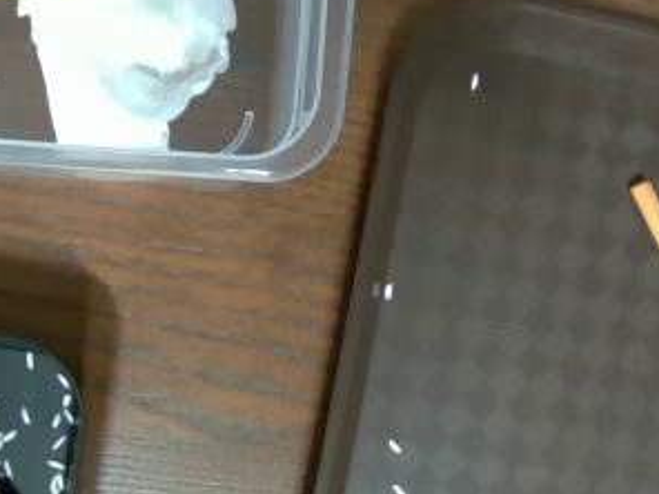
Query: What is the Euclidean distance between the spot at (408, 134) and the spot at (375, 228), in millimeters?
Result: About 38 mm
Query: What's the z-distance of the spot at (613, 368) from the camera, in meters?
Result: About 0.296 m
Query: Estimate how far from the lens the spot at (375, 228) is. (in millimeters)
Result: About 282 mm
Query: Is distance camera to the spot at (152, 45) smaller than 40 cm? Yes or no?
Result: Yes
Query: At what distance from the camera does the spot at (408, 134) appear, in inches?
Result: About 11.2 in
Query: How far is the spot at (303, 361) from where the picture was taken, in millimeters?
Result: About 279 mm
